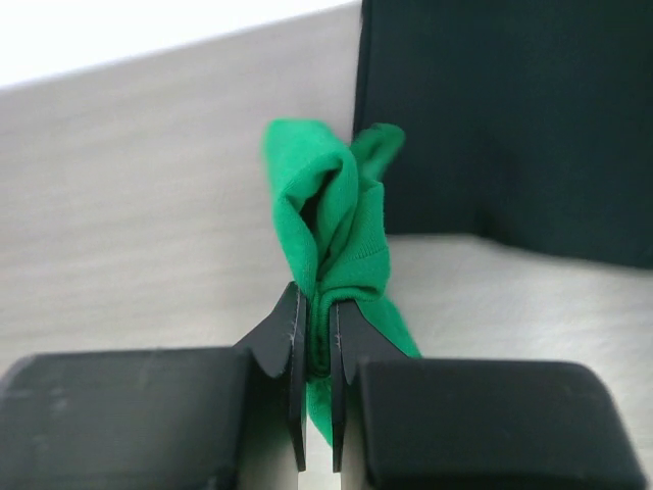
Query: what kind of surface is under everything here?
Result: A pale greyish surface with a faint wood-like grain.
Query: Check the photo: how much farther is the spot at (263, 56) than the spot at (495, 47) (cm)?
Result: 6.5
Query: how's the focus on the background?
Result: Soft and a bit blurry.
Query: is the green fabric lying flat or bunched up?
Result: It's bunched up and creased, pinched in the middle.
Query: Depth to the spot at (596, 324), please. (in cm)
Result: 30.8
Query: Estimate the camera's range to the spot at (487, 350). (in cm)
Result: 32.2
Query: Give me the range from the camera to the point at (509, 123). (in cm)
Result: 30.4
